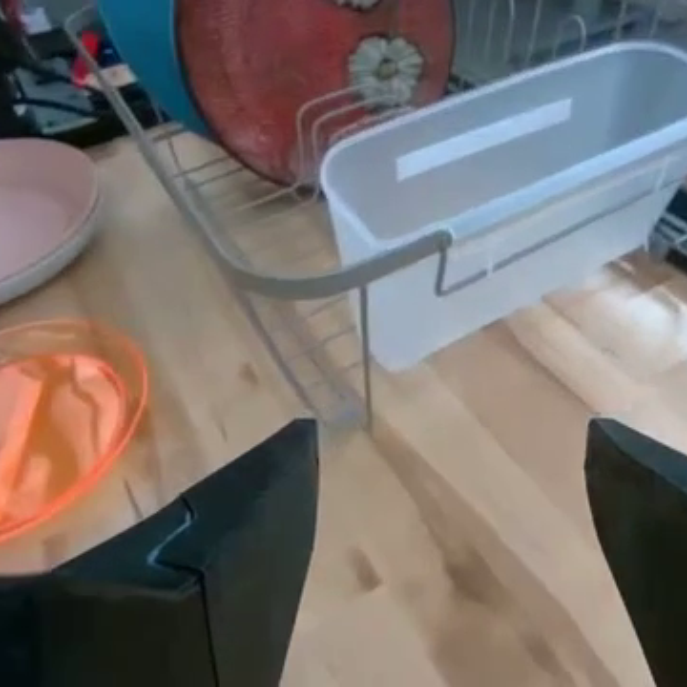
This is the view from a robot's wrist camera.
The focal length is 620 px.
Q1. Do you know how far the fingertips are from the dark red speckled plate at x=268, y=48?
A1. 40.8 cm

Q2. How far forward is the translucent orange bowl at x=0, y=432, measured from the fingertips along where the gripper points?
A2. 21.1 cm

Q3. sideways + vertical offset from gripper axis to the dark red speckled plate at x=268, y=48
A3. 11.4 cm to the left, 9.3 cm up

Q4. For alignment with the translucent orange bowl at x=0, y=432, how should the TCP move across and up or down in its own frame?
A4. 24.5 cm to the left, 11.7 cm down

